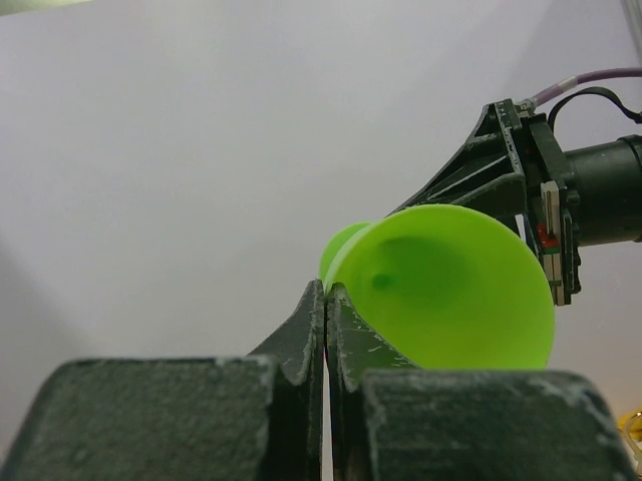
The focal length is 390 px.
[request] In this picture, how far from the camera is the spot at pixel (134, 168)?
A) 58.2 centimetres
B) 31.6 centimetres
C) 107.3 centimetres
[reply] A)
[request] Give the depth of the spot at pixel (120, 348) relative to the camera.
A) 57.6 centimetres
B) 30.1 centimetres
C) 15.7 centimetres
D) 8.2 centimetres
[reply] A)
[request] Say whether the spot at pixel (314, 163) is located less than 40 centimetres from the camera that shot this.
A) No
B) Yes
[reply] A)
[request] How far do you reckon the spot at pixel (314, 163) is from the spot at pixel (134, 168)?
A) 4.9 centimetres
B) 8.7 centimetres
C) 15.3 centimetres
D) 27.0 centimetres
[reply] D)
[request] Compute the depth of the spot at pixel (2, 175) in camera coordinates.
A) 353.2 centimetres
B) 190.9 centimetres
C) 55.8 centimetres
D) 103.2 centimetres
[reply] C)
